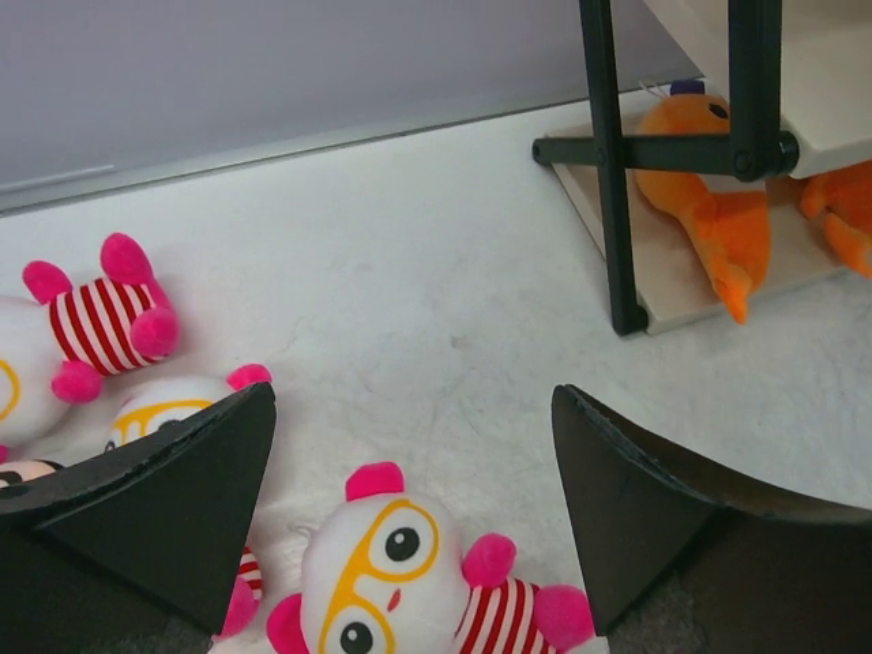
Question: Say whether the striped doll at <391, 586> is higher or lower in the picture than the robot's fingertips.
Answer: lower

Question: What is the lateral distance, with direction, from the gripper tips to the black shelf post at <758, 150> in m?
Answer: right 0.184

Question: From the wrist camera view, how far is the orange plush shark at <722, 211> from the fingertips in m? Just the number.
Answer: 0.422

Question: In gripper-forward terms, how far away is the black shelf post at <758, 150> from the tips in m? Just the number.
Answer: 0.189

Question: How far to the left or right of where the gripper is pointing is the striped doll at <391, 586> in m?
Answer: left 0.020

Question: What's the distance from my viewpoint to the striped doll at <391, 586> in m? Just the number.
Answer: 0.318

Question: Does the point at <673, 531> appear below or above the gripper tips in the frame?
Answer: below

